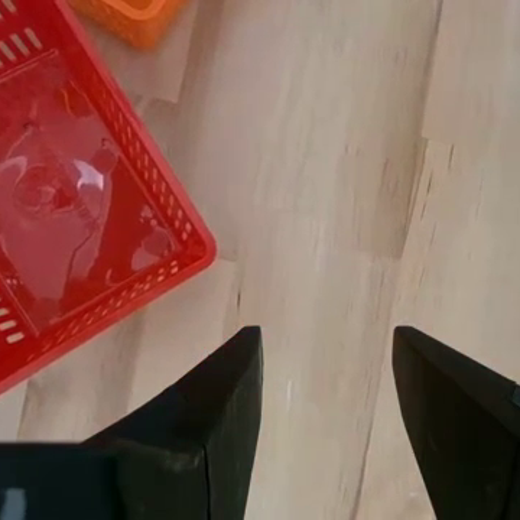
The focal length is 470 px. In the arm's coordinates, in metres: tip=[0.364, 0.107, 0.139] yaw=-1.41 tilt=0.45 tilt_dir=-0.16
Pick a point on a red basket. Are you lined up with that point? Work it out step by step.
Red basket: at (6, 189)
Going straight down, the gripper lands at: (273, 315)
Gap right in the picture ~ -0.132 m
Gap up in the picture ~ 0.062 m
Picture right, in the arm's axes = (cos(yaw), sin(yaw)) = (cos(-1.41), sin(-1.41)) = (0.160, -0.987)
Picture up, in the arm's axes = (-sin(yaw), cos(yaw)) = (0.987, 0.160)
Move = gap right * picture right + gap up * picture up = -0.132 * (0.160, -0.987) + 0.062 * (0.987, 0.160) = (0.040, 0.140) m
Goal = tip + move = (0.364, 0.107) + (0.040, 0.140) = (0.404, 0.247) m
Length of the move = sqrt(0.040**2 + 0.140**2) = 0.146 m
Lined up (within 0.02 m)? 0.146 >= 0.02, so no
